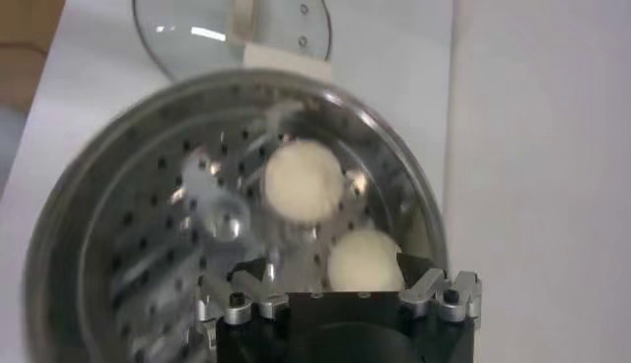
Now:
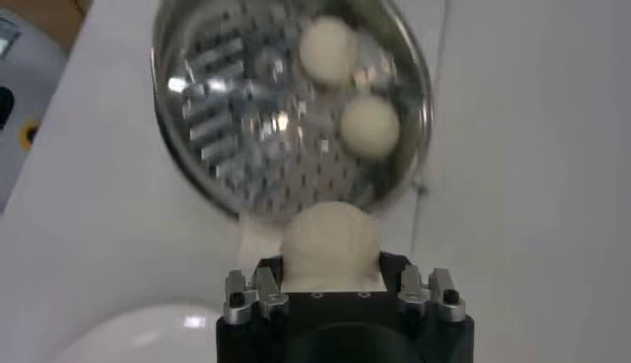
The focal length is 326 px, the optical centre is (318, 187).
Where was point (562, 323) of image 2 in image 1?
out of view
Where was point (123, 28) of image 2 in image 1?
[64, 154]
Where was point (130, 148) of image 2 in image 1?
hidden
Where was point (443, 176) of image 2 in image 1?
[466, 261]
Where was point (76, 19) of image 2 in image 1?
hidden
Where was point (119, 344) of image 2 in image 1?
out of view
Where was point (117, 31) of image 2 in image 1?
[57, 159]
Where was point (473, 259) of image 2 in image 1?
out of view
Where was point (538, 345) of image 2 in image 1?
out of view
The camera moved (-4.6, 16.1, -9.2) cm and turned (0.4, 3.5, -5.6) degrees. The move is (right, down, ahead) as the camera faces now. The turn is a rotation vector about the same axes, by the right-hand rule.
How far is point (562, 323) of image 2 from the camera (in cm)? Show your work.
Match in image 1: out of view, so can't triangulate
Depth by eye ~ 36.8 cm
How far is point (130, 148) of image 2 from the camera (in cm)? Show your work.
Match in image 1: hidden, so can't triangulate
Depth by eye ~ 44.6 cm
